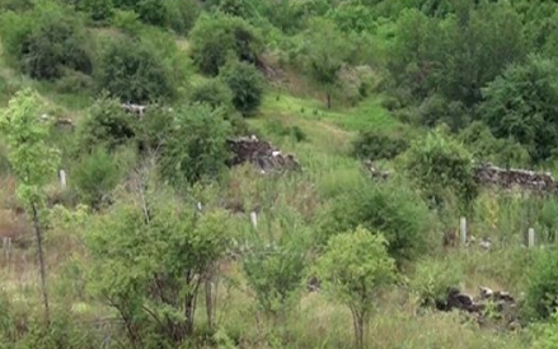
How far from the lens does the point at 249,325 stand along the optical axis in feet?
26.5

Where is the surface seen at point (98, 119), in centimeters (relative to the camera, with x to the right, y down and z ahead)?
(-426, -133, 1896)

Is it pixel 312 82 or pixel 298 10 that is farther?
pixel 298 10

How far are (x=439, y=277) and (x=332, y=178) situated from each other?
6.53 meters

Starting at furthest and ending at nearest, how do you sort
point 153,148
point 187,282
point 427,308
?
point 153,148 → point 427,308 → point 187,282

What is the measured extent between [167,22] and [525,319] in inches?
1352

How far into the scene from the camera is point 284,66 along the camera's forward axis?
35374mm

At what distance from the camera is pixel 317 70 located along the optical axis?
112ft

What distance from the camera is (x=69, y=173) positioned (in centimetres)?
1642

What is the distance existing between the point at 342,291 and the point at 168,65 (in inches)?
767

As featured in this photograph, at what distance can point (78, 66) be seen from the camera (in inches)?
1106

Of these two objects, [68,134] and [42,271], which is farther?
[68,134]

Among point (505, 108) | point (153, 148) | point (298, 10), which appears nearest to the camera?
point (153, 148)

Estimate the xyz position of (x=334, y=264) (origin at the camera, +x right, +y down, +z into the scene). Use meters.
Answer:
(0.55, 0.88, 7.72)

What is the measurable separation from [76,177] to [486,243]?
802cm

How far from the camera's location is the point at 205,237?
757 cm

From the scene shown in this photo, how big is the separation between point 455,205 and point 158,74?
13238 mm

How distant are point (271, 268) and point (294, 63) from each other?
27.6 m

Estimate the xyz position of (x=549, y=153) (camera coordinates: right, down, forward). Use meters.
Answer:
(7.77, -0.58, 21.72)

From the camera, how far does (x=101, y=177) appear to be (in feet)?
52.0

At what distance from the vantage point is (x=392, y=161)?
19.2m

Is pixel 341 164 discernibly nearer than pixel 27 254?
No

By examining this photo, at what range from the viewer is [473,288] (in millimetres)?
11358
